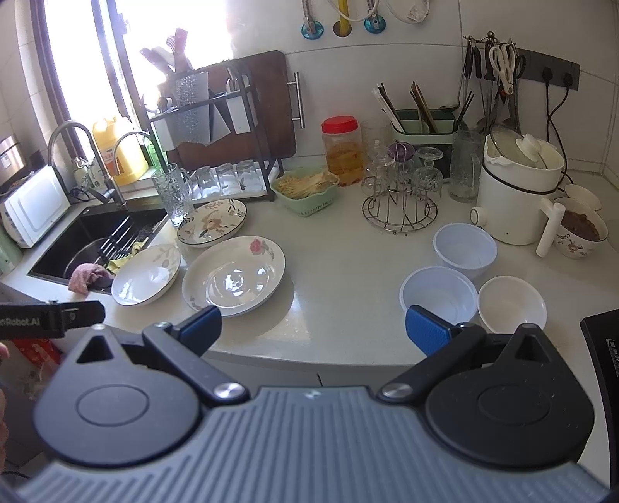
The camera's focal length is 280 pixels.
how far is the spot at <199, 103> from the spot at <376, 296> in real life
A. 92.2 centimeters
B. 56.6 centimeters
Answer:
B
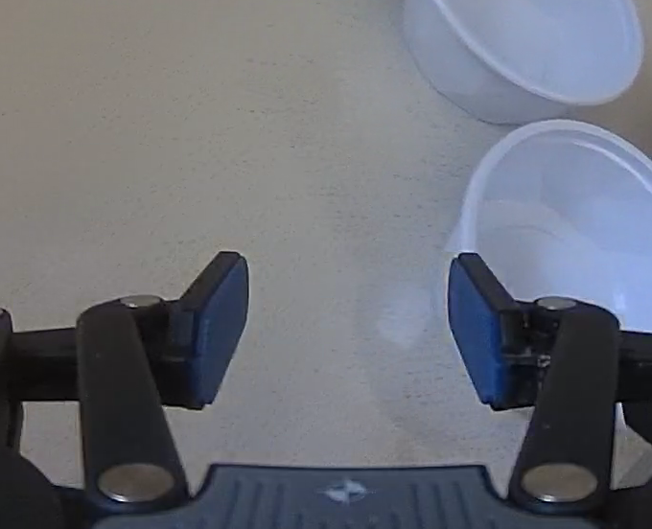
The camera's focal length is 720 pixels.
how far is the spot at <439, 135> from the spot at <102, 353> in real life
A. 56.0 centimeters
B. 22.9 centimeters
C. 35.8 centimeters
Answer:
B
